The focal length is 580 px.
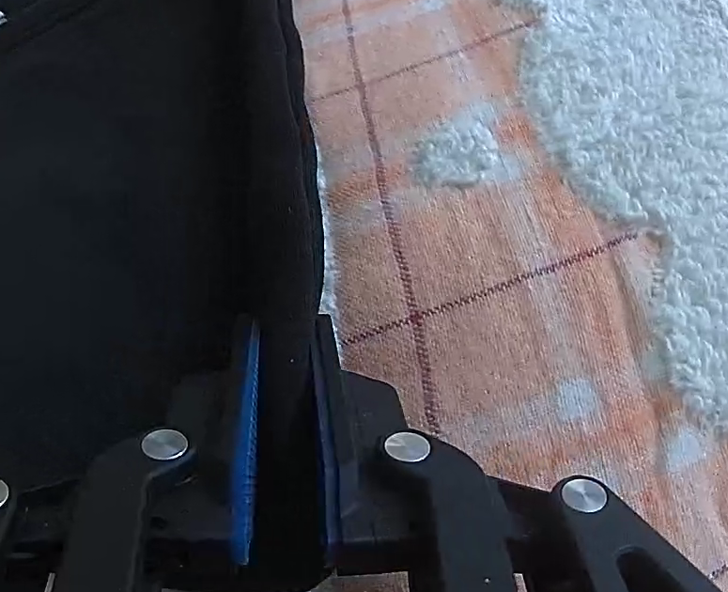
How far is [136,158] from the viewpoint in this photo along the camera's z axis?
5.66 inches

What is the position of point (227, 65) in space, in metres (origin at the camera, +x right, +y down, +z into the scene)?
(-0.036, -0.062, 0.143)

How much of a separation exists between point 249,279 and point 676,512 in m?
0.10

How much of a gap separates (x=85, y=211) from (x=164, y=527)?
0.10 meters

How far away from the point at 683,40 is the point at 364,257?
11.5cm

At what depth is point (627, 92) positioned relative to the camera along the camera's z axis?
0.14 m

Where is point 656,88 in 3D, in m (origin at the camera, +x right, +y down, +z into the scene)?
(0.082, -0.052, 0.136)

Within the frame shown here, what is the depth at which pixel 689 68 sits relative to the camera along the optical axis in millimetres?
136

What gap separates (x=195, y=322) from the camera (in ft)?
0.40

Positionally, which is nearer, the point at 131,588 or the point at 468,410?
the point at 131,588

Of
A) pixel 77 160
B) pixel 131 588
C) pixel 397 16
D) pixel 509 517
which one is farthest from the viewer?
pixel 397 16

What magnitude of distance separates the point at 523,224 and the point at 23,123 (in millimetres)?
161

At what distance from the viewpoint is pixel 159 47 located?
156 mm

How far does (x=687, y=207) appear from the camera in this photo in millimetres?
121

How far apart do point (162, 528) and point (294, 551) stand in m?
0.04

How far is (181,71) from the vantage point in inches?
5.88

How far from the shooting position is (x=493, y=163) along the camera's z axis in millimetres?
137

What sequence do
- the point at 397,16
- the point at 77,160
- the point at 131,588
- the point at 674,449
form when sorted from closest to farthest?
the point at 131,588
the point at 674,449
the point at 77,160
the point at 397,16

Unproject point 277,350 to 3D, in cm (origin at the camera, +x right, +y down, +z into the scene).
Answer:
(-1.6, 1.0, 10.8)

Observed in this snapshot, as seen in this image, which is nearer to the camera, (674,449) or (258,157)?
(674,449)

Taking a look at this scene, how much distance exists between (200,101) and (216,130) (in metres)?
0.01

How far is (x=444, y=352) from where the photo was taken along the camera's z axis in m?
0.12
